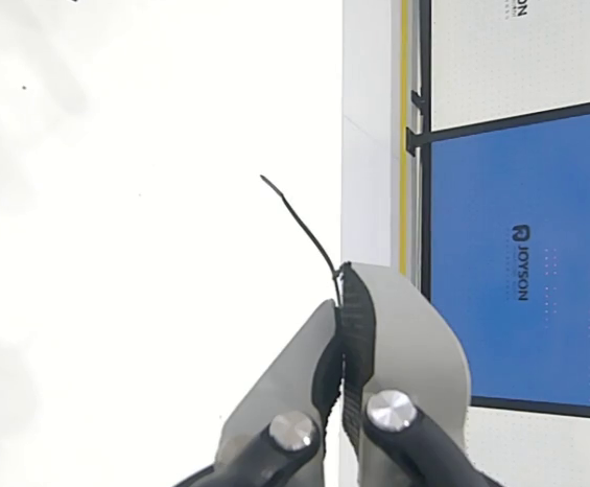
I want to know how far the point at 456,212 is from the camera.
2.48m
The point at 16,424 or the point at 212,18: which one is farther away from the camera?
the point at 212,18
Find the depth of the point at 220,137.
0.44m
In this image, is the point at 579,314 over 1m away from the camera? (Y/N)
Y
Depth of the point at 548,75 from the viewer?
2.30m
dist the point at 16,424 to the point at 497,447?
2.32m
